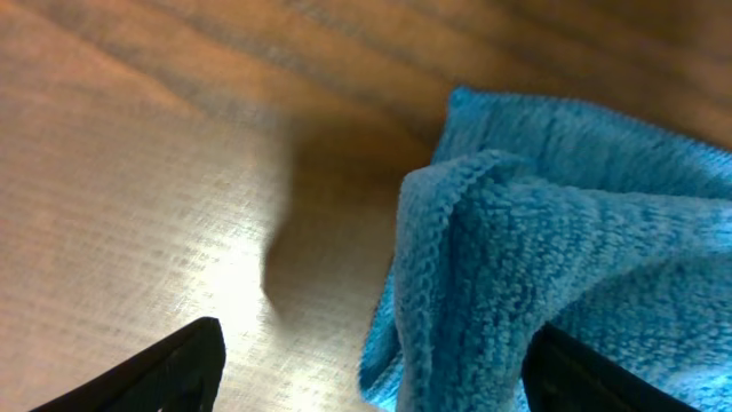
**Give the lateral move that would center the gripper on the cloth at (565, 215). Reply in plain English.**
49 millimetres to the right to line up with the cloth.

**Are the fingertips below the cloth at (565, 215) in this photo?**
Yes.

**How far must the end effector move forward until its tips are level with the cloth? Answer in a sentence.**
I'd say 9 millimetres.

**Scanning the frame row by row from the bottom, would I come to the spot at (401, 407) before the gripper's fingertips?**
Yes.

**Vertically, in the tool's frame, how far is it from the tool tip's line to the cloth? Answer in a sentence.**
Jog 31 millimetres up.

